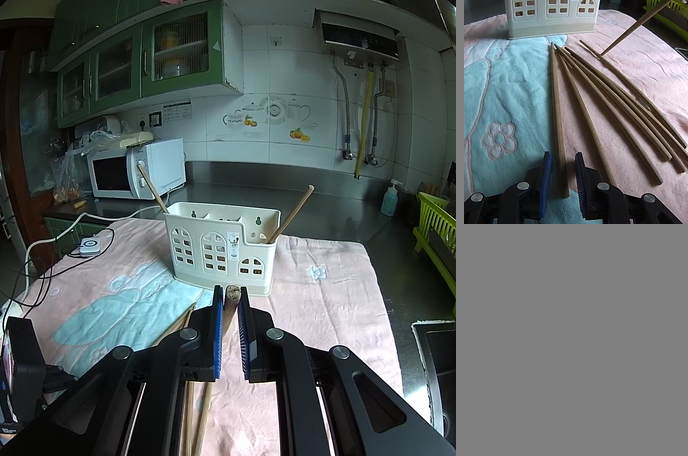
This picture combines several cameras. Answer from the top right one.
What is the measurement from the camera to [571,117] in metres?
0.157

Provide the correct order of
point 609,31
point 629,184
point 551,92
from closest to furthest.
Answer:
1. point 629,184
2. point 551,92
3. point 609,31

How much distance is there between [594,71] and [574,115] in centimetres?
7.9

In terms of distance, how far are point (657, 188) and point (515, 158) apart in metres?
0.136

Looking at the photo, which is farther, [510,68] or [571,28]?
[571,28]

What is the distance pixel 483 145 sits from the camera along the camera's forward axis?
0.408 feet

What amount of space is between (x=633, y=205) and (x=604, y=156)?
67 mm

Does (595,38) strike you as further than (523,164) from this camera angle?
Yes

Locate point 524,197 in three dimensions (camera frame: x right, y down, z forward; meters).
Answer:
(-0.026, 0.043, 0.065)

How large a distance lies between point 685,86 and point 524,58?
28.7cm

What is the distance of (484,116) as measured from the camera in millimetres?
144

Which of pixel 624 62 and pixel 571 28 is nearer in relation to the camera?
pixel 624 62

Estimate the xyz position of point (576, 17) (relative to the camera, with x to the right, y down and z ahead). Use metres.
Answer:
(0.003, -0.193, 0.268)

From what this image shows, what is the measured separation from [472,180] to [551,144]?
0.268 ft

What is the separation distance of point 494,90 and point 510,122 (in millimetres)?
55

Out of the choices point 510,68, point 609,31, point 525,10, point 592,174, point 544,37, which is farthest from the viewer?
point 609,31

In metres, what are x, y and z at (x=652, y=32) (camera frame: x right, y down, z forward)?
(0.258, -0.262, 0.411)

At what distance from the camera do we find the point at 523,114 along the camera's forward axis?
152 mm

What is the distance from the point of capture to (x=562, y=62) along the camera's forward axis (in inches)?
8.32

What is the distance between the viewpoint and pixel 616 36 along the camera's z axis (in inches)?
12.24

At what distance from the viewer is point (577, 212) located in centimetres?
10.1

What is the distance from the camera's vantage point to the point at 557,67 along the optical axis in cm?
20.6

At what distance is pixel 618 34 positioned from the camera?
0.322m
